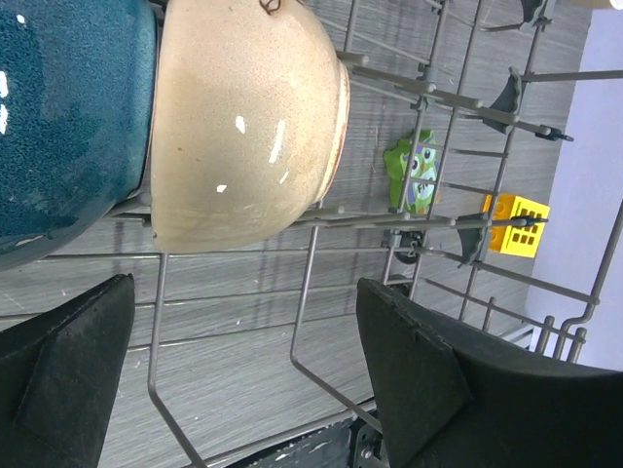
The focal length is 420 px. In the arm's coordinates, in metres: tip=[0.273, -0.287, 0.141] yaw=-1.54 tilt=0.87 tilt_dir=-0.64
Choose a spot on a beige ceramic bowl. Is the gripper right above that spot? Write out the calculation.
Beige ceramic bowl: pixel (252, 77)
Going straight down, the gripper lands at: (121, 228)
Offset right in the image ≈ 0.000 m
Offset up in the image ≈ 0.069 m
Image right, in the arm's axes = (cos(yaw), sin(yaw)) = (cos(-1.54), sin(-1.54)) = (0.031, -1.000)
Image up, in the arm's axes = (-sin(yaw), cos(yaw)) = (1.000, 0.031)
Move = offset right × image right + offset up × image up = 0.000 × (0.031, -1.000) + 0.069 × (1.000, 0.031) = (0.069, 0.002) m
New position = tip + move = (0.273, -0.287) + (0.069, 0.002) = (0.342, -0.285) m
Length of the move = √(0.069² + 0.002²) = 0.069 m
Lined up (within 0.02 m)? 0.069 ≥ 0.02, so no
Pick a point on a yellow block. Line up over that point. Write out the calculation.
Yellow block: pixel (516, 241)
Going straight down, the gripper lands at: (121, 228)
Offset right in the image ≈ 0.435 m
Offset up in the image ≈ -0.063 m
Image right, in the arm's axes = (cos(yaw), sin(yaw)) = (cos(-1.54), sin(-1.54)) = (0.031, -1.000)
Image up, in the arm's axes = (-sin(yaw), cos(yaw)) = (1.000, 0.031)
Move = offset right × image right + offset up × image up = 0.435 × (0.031, -1.000) + (-0.063) × (1.000, 0.031) = (-0.050, -0.437) m
New position = tip + move = (0.273, -0.287) + (-0.050, -0.437) = (0.223, -0.724) m
Length of the move = √((-0.050)² + (-0.437)²) = 0.440 m
Lined up before the move (within 0.02 m)? 0.440 ≥ 0.02, so no
